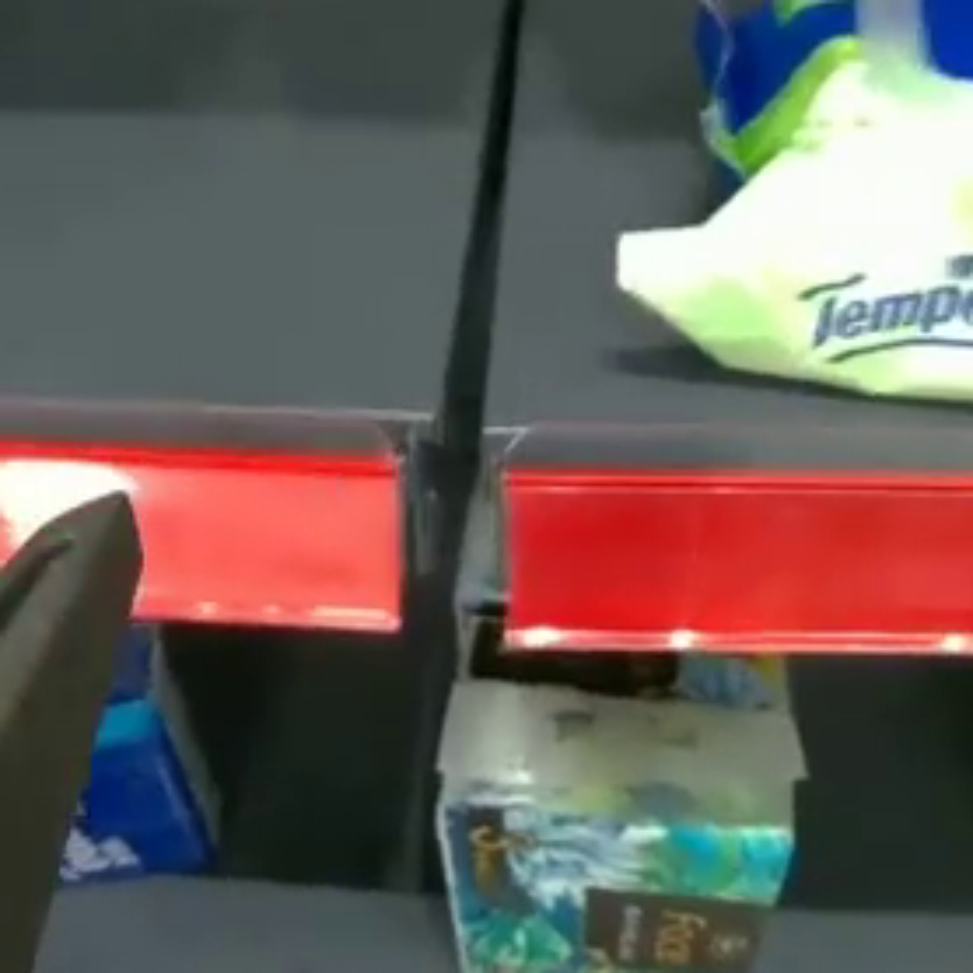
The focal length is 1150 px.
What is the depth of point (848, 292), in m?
0.227
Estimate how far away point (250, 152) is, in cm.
32.1
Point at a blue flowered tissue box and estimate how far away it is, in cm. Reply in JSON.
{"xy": [617, 796], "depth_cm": 43.0}
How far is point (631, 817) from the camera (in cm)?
42.7
